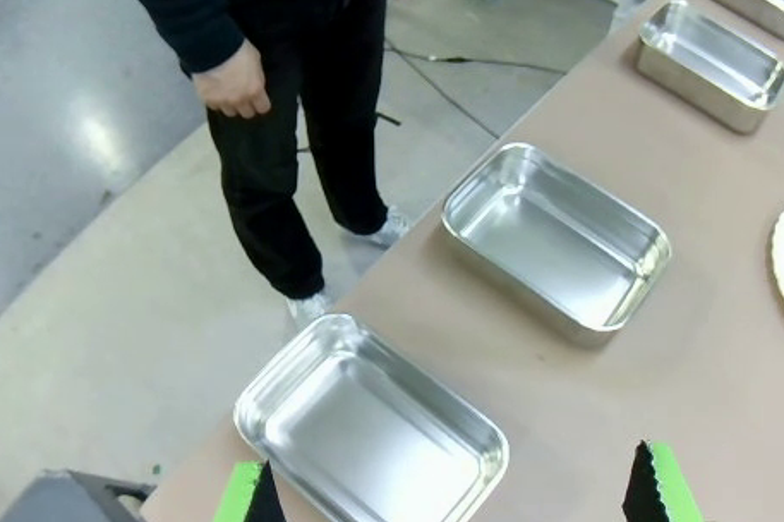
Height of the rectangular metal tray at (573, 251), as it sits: 55 mm
